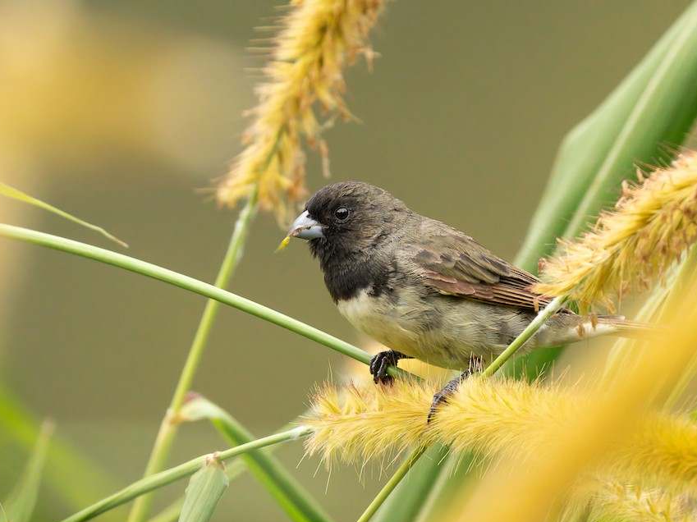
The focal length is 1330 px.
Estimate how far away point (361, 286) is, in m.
0.374
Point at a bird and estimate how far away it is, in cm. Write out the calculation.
Pixel: (427, 285)
Edge pixels: (291, 226), (651, 329)
Size in the image = √((651 − 291)² + (329 − 226)²) = 374 px
Real size ≈ 10.5 cm
Distance = focal length × real size / size in the image = 1330 × 10.5 / 374 = 37.3 cm
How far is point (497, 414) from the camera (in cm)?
23.9
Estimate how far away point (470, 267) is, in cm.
37.4
